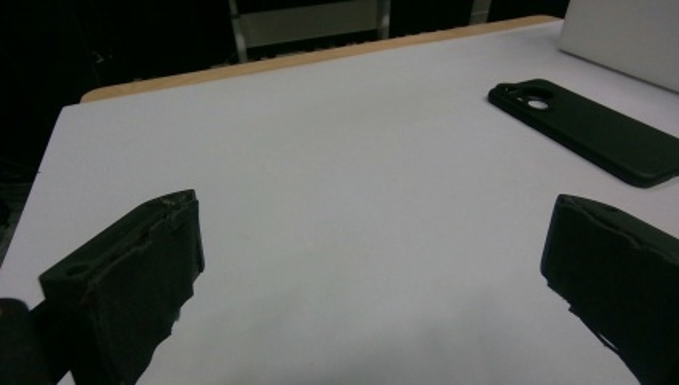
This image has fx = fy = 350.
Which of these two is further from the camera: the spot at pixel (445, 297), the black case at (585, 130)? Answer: the black case at (585, 130)
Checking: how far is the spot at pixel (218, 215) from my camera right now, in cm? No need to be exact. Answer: approximately 23 centimeters
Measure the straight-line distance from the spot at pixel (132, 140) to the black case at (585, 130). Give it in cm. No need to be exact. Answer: approximately 39 centimeters
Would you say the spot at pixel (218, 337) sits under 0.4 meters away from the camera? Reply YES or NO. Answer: YES
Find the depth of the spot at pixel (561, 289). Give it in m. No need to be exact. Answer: approximately 0.09 meters
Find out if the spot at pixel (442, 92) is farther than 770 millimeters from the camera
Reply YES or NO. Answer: NO
